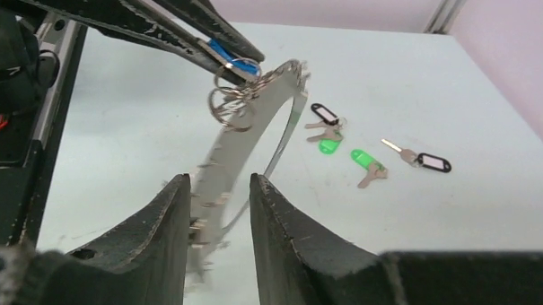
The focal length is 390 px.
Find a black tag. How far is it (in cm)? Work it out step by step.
Location: (428, 161)
Edges: (416, 158), (450, 167)
Span in the image = √((450 - 416)² + (167 - 158)²) = 35 px
Physical span ≈ 4.7 cm
Depth = focal length × physical span / span in the image = 390 × 4.7 / 35 = 52.4 cm
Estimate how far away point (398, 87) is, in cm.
63.2
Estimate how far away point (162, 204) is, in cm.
10.7
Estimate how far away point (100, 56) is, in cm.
59.6
